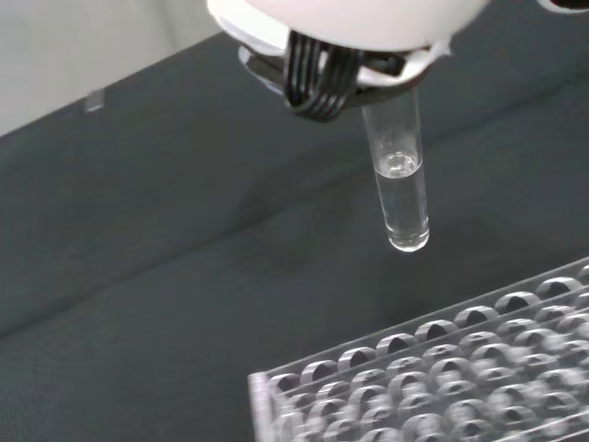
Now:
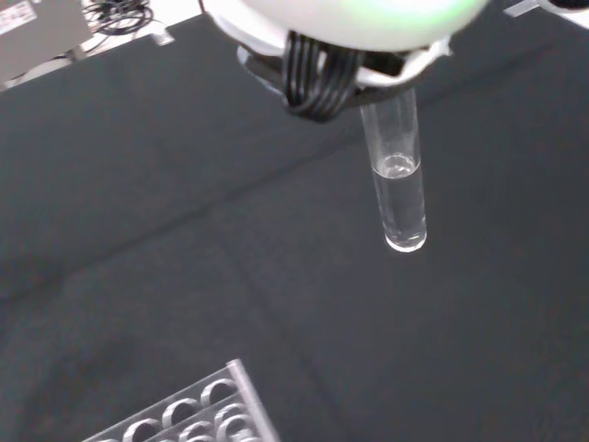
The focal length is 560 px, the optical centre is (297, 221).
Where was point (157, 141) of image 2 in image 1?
[482, 25]
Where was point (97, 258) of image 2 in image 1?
[436, 138]
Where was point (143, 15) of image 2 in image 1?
out of view
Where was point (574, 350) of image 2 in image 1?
out of view
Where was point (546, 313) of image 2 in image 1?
out of view
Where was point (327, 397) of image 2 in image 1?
out of view
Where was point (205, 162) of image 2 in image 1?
[541, 44]
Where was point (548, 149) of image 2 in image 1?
out of view
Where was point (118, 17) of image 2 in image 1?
out of view
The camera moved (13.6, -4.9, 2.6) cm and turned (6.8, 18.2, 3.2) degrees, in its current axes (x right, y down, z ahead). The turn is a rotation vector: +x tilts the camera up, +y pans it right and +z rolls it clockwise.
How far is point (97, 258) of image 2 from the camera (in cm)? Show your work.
Match in image 1: (436, 138)
Lens distortion: small
Without the rotation = (436, 138) rotated by (-6.8, -18.2, -3.2) degrees = (252, 204)
Shift in x = 252 - 97 = 155 px
Pixels from centre = 252 - 297 = -45 px
Depth = (focal length * move right - pixels from centre * move ahead) / shift = (560 * 13.6 - (-45) * 2.6) / 155 = (7616 - (-117)) / 155 = 7733 / 155 = 49.9 cm
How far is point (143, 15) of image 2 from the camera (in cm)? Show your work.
Match in image 1: out of view, so can't triangulate
Depth by eye ~ 154.3 cm
